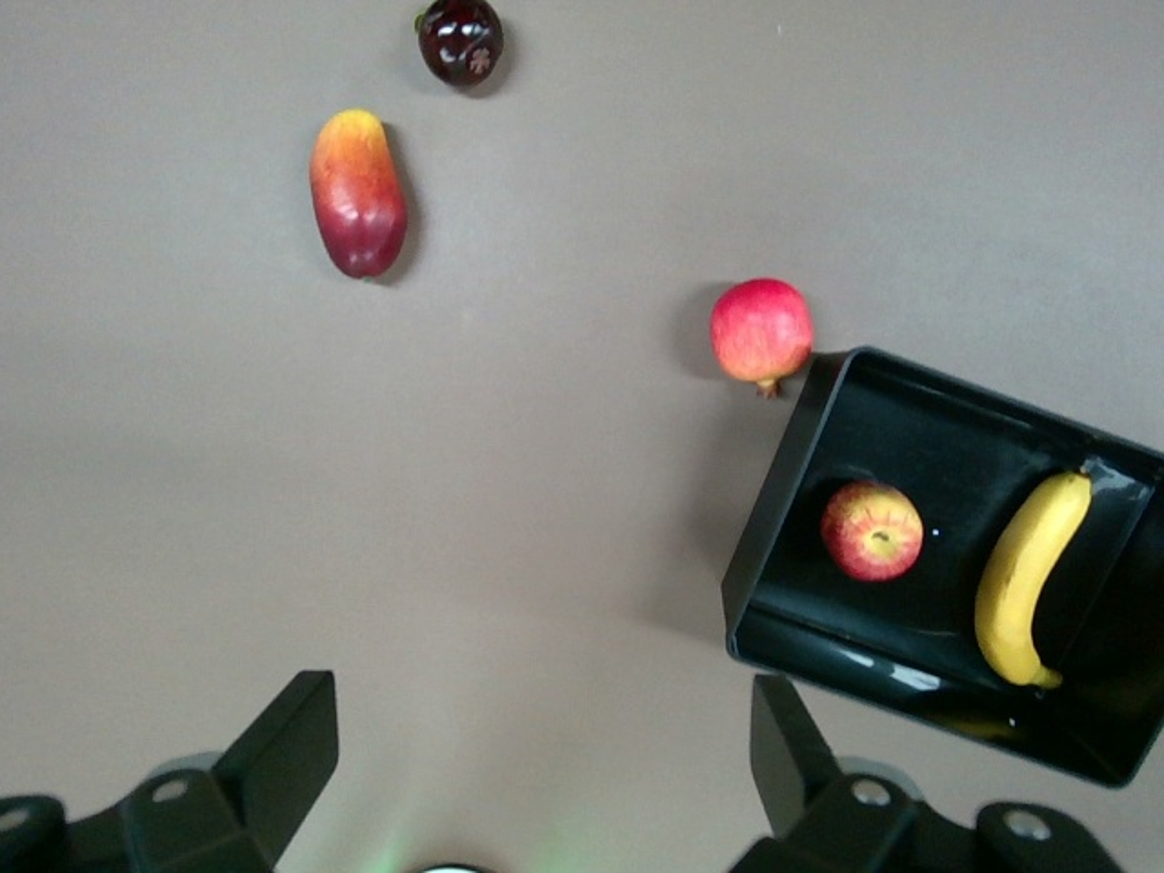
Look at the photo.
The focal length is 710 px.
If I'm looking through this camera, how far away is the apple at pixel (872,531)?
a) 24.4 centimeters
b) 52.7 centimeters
b
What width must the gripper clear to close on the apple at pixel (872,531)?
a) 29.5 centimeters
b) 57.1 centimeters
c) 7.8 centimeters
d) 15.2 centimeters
c
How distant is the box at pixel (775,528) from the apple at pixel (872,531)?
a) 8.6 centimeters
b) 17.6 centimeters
a
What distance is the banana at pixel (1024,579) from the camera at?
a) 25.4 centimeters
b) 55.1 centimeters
b
